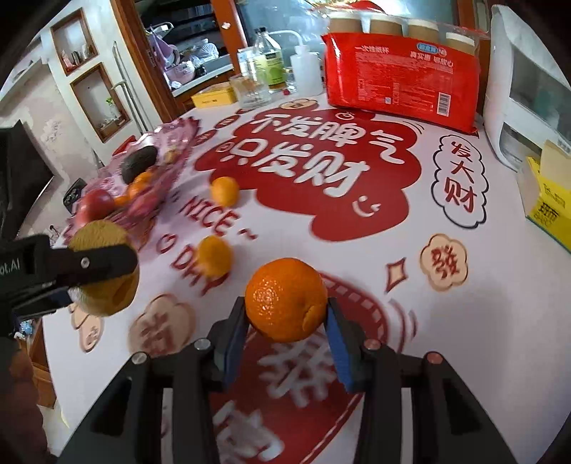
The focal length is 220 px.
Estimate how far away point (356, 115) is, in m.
0.32
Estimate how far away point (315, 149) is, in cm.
27.3
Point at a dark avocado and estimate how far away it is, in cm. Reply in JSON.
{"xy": [143, 158], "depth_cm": 28.2}
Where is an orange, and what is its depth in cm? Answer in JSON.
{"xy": [286, 292], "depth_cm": 9.8}
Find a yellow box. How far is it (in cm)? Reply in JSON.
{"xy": [218, 94], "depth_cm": 47.9}
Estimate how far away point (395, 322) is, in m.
0.14
